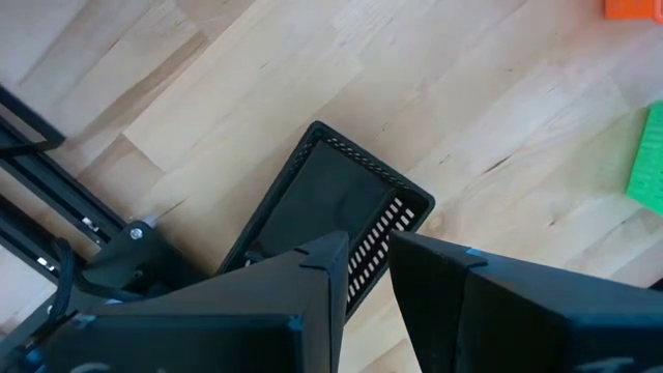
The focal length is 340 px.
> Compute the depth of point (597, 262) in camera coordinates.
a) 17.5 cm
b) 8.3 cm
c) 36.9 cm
c
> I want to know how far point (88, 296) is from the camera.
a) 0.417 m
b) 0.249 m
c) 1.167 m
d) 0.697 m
b
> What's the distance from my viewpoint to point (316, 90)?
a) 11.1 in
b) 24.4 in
a
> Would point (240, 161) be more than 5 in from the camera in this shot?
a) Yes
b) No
a
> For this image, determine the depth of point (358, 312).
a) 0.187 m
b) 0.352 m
b
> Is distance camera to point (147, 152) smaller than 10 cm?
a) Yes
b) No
b
